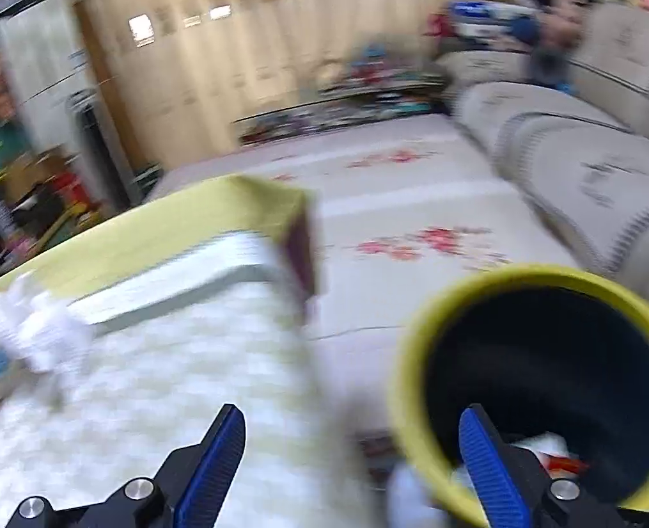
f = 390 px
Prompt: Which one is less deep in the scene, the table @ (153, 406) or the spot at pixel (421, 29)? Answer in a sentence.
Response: Of the spot at pixel (421, 29) and the table @ (153, 406), the one nearer the lens is the table @ (153, 406).

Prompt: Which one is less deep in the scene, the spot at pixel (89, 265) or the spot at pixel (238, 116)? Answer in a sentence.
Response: Of the spot at pixel (238, 116) and the spot at pixel (89, 265), the one nearer the lens is the spot at pixel (89, 265).

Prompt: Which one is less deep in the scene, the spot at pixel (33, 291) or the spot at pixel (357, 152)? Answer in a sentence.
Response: Of the spot at pixel (357, 152) and the spot at pixel (33, 291), the one nearer the lens is the spot at pixel (33, 291).

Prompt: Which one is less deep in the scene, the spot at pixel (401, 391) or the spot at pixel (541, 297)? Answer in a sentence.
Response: Of the spot at pixel (541, 297) and the spot at pixel (401, 391), the one nearer the lens is the spot at pixel (401, 391).

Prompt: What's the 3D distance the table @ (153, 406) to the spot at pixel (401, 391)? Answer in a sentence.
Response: The distance separating the table @ (153, 406) and the spot at pixel (401, 391) is roughly 6.6 inches.

